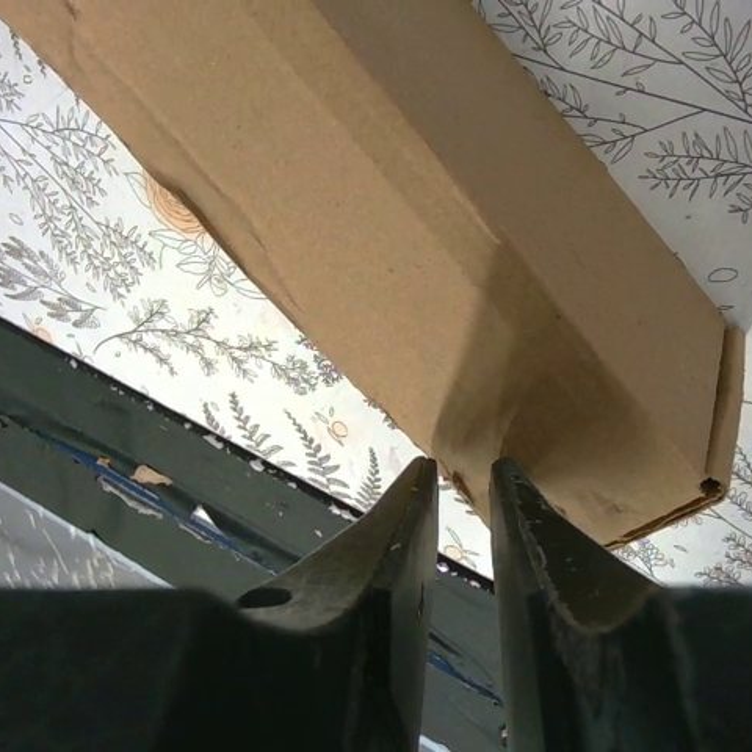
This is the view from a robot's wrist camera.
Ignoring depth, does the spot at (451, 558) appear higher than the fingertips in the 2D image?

No.

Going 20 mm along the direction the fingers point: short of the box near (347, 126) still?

Yes.

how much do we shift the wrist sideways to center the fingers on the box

Just about 22 mm left.

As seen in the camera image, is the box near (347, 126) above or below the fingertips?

In the camera image, the box near (347, 126) is above the fingertips.

